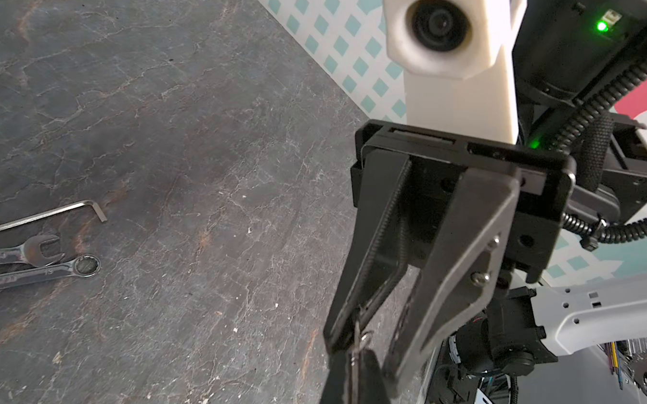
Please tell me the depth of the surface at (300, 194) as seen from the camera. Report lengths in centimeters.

49.4 cm, roughly.

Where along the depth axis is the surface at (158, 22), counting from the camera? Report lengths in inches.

Estimated at 20.5 in.

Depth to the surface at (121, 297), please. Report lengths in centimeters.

Somewhere near 33.4 cm.

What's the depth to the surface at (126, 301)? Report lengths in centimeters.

Its depth is about 33.4 cm.

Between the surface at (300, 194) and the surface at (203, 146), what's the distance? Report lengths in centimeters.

Around 14.8 cm, point to point.

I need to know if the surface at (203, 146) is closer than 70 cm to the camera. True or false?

true

